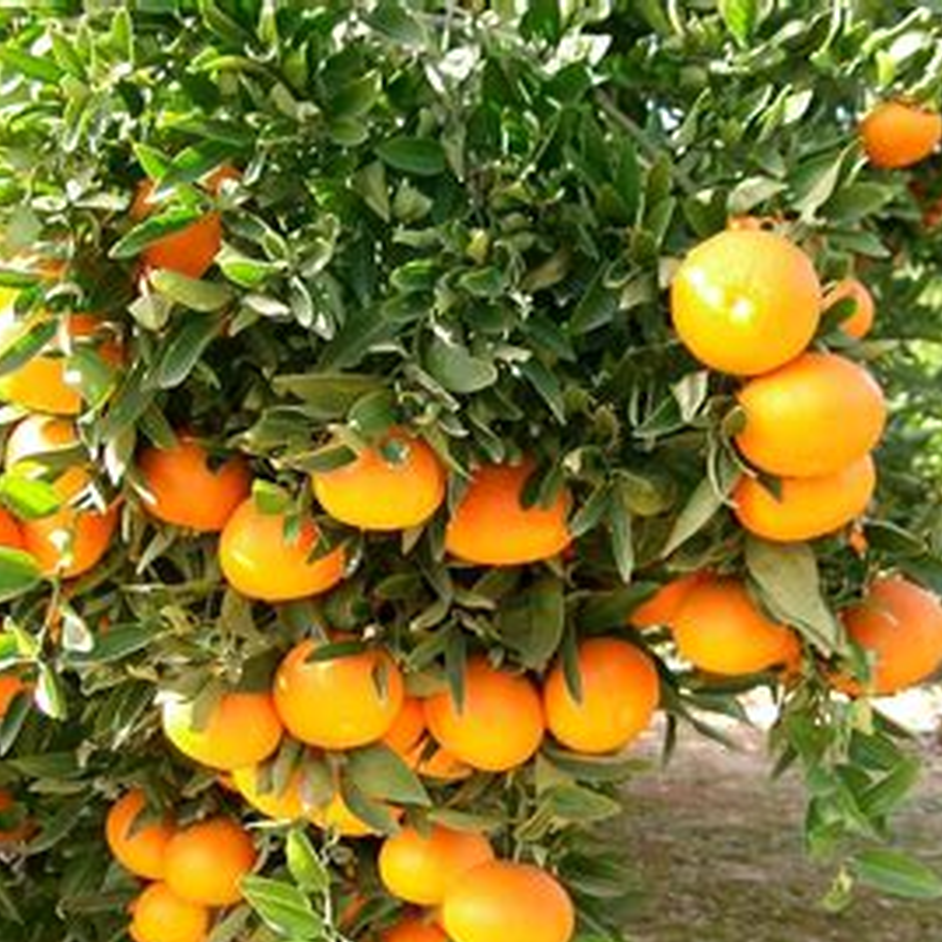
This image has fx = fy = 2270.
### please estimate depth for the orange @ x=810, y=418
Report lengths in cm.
101.9 centimeters

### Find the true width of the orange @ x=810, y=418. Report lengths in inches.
2.7 inches

